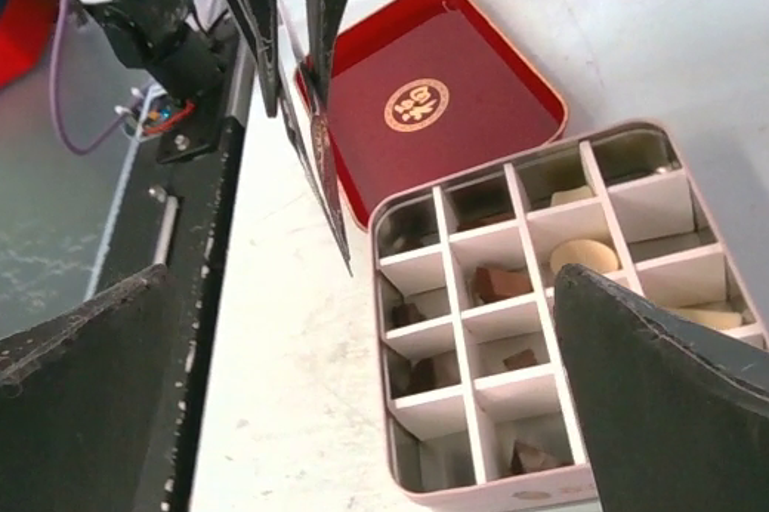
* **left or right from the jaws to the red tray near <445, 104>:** right
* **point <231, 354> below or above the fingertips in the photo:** below
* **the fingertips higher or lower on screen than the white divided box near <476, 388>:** higher
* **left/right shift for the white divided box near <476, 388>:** right 56 mm
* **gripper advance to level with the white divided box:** 50 mm
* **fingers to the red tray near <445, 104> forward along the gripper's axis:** 305 mm
